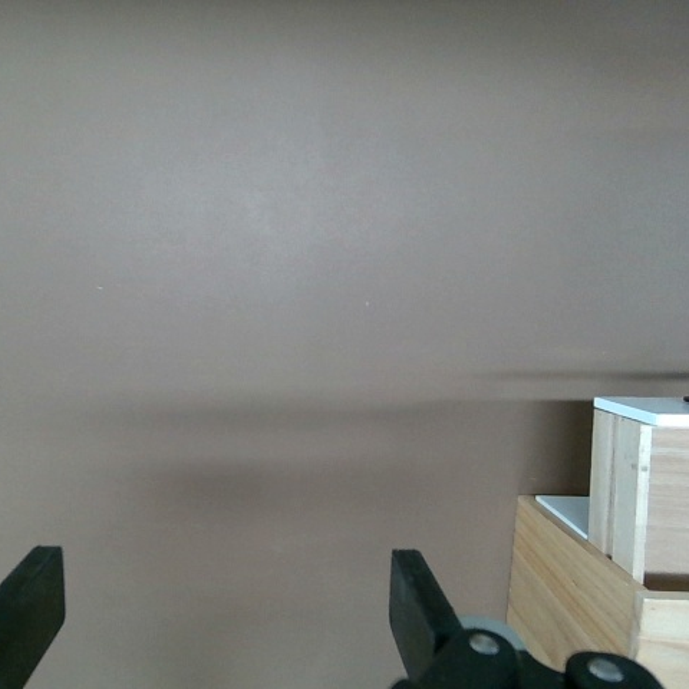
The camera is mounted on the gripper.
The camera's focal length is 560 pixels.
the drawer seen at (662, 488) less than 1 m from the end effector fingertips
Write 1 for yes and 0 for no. 1
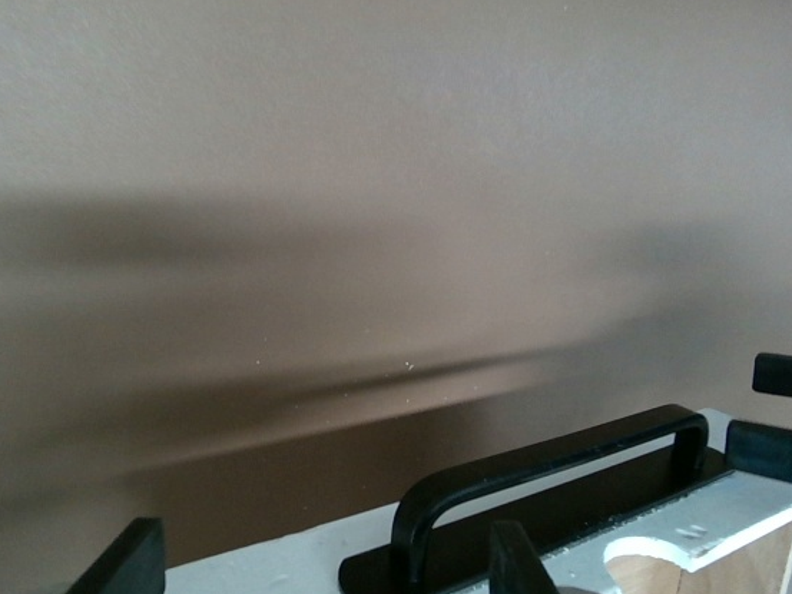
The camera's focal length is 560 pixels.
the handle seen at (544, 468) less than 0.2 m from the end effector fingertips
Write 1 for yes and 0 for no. 1
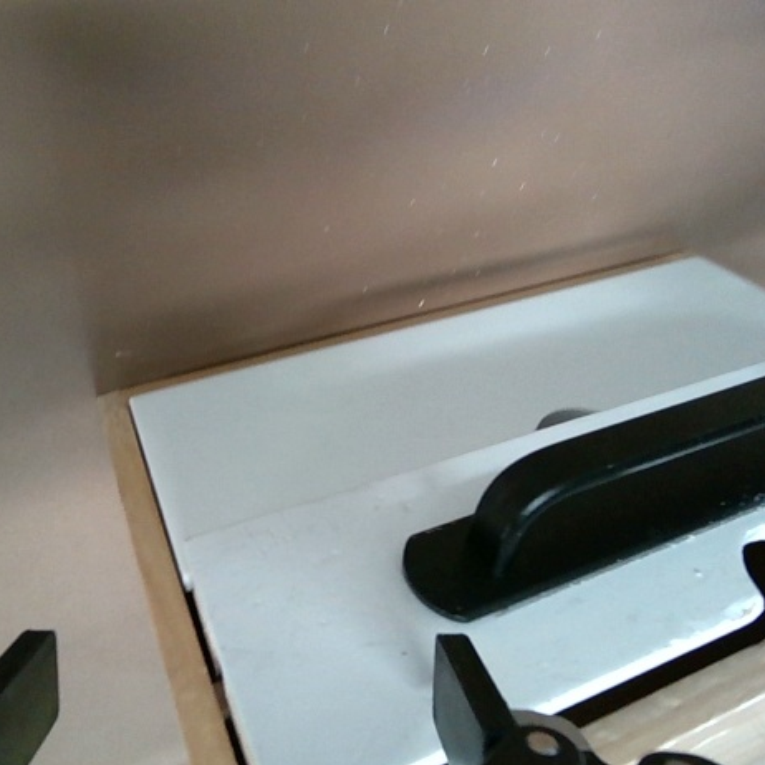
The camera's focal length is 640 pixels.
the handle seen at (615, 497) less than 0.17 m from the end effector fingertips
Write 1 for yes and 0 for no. 1
